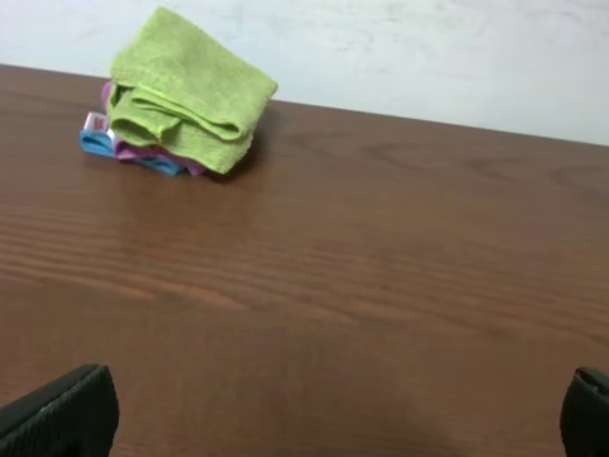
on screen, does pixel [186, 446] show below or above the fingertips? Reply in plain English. Pixel [186, 446] appears below the fingertips in the picture.
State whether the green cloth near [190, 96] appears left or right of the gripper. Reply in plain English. That's left.
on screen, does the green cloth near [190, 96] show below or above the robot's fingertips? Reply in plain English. In the photo, the green cloth near [190, 96] is above the robot's fingertips.
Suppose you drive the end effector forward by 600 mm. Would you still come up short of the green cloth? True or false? false
